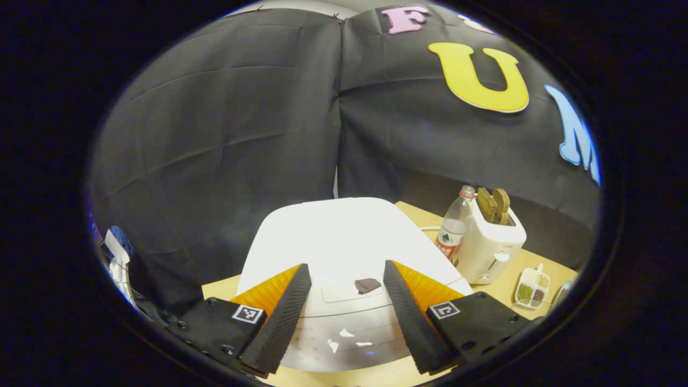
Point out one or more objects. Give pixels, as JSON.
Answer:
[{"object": "closed white rice cooker", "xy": [344, 242]}]

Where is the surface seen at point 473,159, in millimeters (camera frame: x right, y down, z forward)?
(420, -140, 430)

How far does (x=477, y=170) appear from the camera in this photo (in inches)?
16.97

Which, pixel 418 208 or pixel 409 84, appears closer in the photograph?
pixel 409 84

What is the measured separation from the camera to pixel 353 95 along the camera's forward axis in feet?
2.198

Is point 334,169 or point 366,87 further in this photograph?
point 334,169

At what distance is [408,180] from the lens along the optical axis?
0.657 m

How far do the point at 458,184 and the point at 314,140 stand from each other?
62.7 centimetres

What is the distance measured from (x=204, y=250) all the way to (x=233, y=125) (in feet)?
2.151

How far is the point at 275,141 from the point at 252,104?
8.58 inches

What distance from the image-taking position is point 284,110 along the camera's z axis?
1.981ft

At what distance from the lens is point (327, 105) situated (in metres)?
0.693

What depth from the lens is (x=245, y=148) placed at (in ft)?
1.894

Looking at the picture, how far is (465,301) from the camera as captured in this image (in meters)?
0.061

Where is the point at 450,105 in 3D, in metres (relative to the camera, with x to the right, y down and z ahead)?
(0.351, -0.349, 0.408)

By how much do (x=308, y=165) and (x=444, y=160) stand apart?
1.864 feet

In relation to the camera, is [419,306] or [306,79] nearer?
[419,306]

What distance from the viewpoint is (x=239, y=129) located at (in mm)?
533
